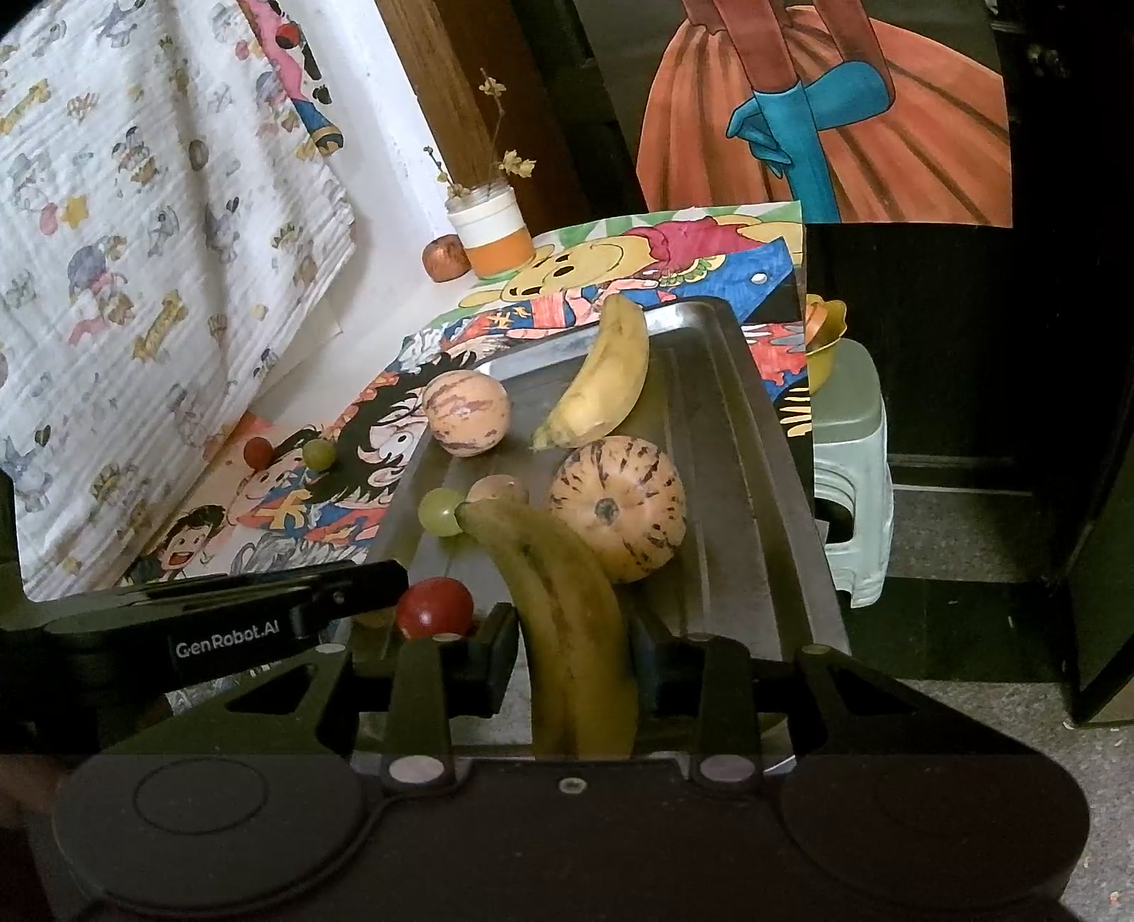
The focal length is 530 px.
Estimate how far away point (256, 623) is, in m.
0.126
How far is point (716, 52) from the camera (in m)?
0.539
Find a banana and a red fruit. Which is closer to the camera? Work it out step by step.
Banana: at (604, 391), depth ≈ 27.1 cm
Red fruit: at (257, 450), depth ≈ 41.2 cm
Compare the depths: 27.1 < 41.2
Answer: banana
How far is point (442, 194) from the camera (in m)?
0.649
